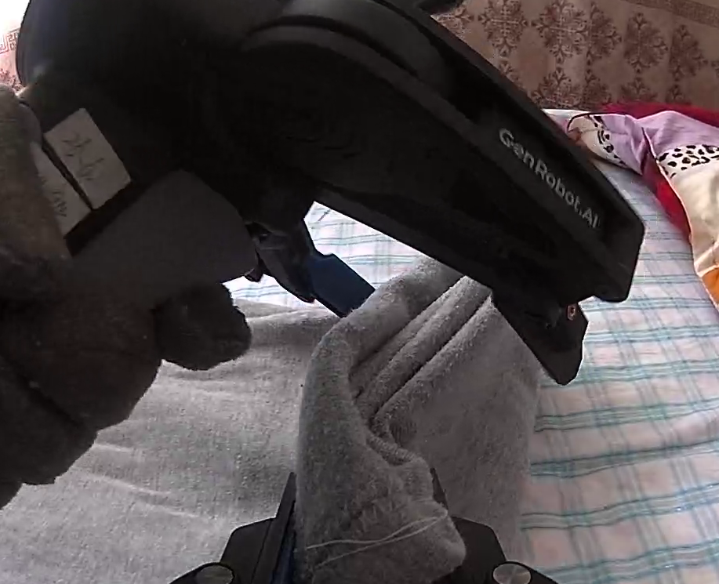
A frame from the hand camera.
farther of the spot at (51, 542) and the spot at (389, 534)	spot at (51, 542)
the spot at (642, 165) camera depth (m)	0.423
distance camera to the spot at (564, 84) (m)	0.861
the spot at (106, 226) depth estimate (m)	0.079
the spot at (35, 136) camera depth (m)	0.069
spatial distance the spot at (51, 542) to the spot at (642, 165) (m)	0.562
